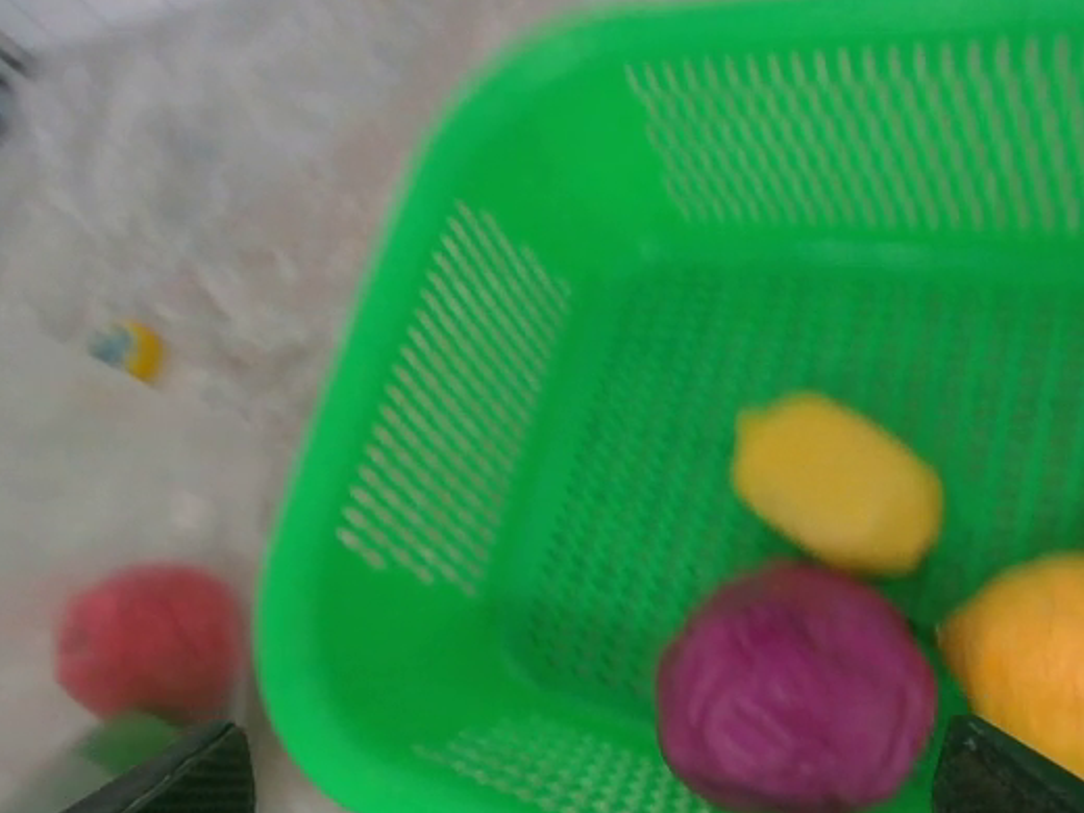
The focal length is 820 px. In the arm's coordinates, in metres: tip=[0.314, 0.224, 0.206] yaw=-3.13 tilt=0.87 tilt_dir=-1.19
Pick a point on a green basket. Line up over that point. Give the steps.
Green basket: pixel (930, 203)
Going straight down, the gripper lands at: (798, 759)
Offset right in the picture ≈ 0.055 m
Offset up in the picture ≈ 0.180 m
Picture right, in the arm's axes = (cos(yaw), sin(yaw)) = (cos(-3.13), sin(-3.13)) = (-1.000, -0.012)
Picture up, in the arm's axes = (-sin(yaw), cos(yaw)) = (0.012, -1.000)
Move = offset right * picture right + offset up * picture up = 0.055 * (-1.000, -0.012) + 0.180 * (0.012, -1.000) = (-0.053, -0.181) m
New position = tip + move = (0.314, 0.224) + (-0.053, -0.181) = (0.261, 0.043) m
Length of the move = sqrt((-0.053)^2 + (-0.181)^2) = 0.189 m
Lined up already (within 0.02 m)? 0.189 >= 0.02, so no
